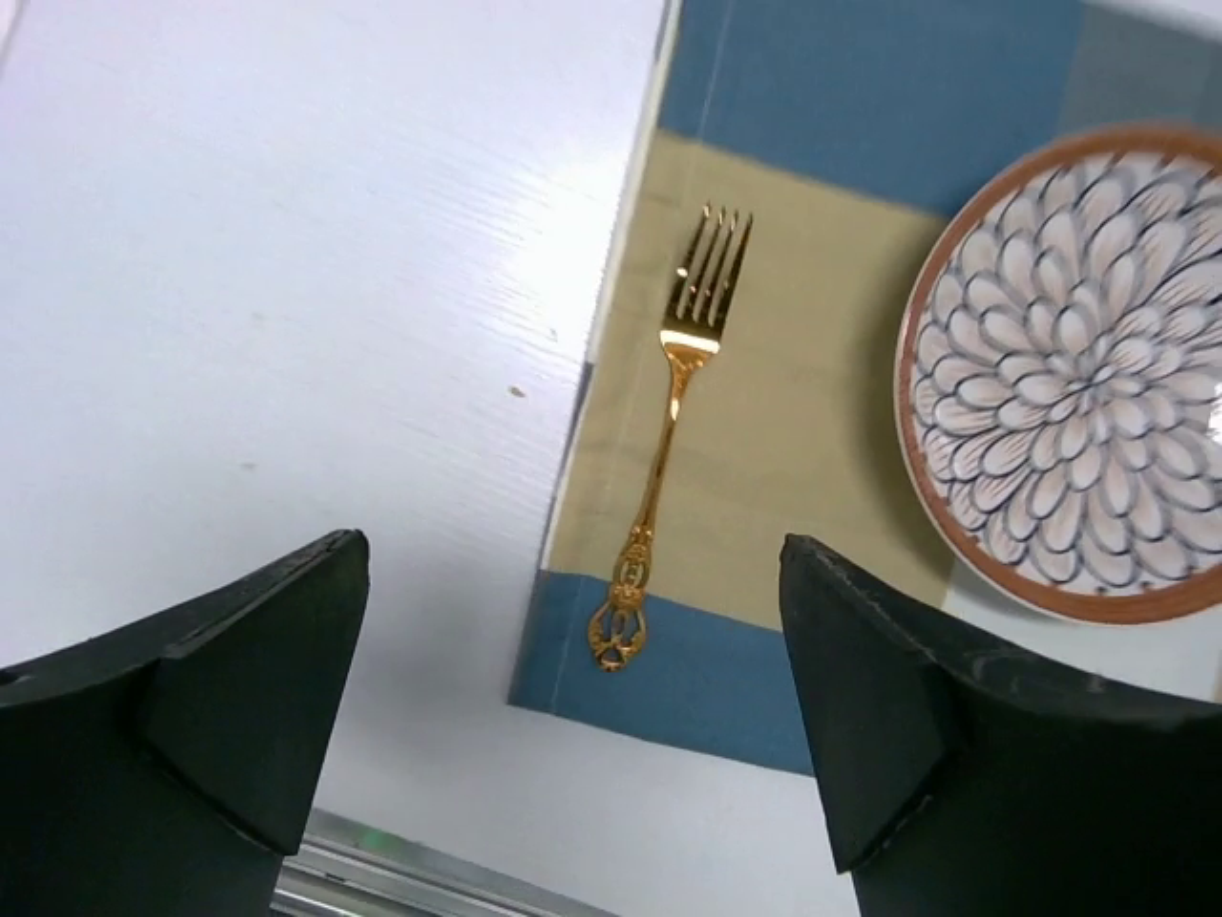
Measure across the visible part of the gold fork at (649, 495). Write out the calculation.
Real size ≈ 21.0 cm
Edges: (605, 670), (723, 209)
Size in the image = sqrt((723 - 605)^2 + (670 - 209)^2) = 476 px
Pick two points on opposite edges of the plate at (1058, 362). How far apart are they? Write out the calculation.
Real size ≈ 19.5 cm
Edges: (1058, 142), (1058, 614)
Size in the image = 614 - 142 = 472 px
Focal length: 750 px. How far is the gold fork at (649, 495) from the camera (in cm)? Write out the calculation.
Distance from the camera = focal length * real size / size in the image = 750 * 21.0 / 476 = 33.1 cm
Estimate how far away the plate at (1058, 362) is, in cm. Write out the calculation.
Distance from the camera = focal length * real size / size in the image = 750 * 19.5 / 472 = 31.0 cm
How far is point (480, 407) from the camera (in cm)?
32.8
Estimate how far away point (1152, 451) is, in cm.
33.9
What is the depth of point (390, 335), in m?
0.324
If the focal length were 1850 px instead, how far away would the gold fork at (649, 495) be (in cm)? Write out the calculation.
Distance from the camera = focal length * real size / size in the image = 1850 * 21.0 / 476 = 81.6 cm
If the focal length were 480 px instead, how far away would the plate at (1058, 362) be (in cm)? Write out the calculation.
Distance from the camera = focal length * real size / size in the image = 480 * 19.5 / 472 = 19.8 cm
